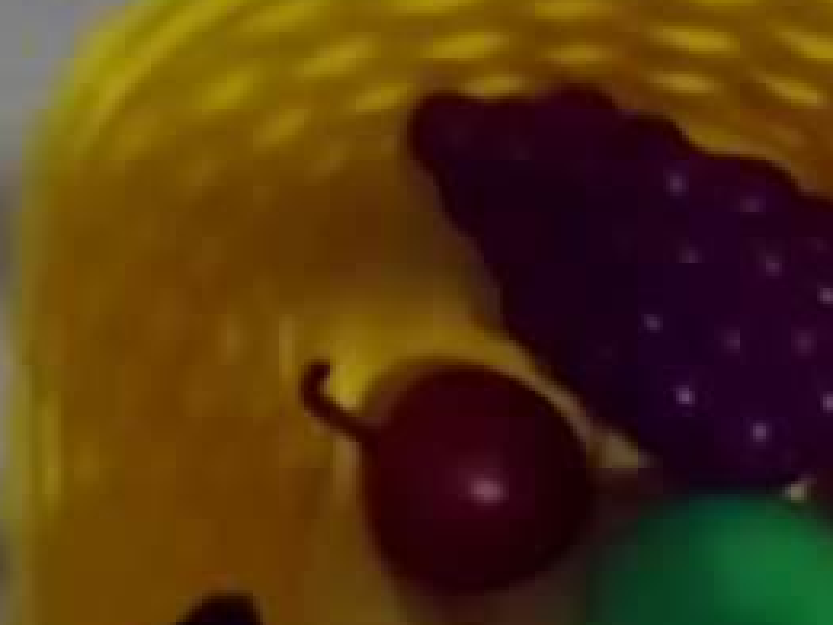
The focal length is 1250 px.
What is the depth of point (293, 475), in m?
0.291
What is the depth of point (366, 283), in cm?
29.4
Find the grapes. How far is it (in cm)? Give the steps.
Position in the image: (680, 290)
Edges: (583, 405), (787, 175)
Span in the image = √((787 − 583)² + (405 − 175)²) = 307 px
Actual span ≈ 6.6 cm
Distance from the camera = focal length × actual span ÷ span in the image = 1250 × 6.6 ÷ 307 = 26.9 cm
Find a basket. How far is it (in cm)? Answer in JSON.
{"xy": [120, 161], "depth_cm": 22.3}
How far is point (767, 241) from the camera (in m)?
0.261
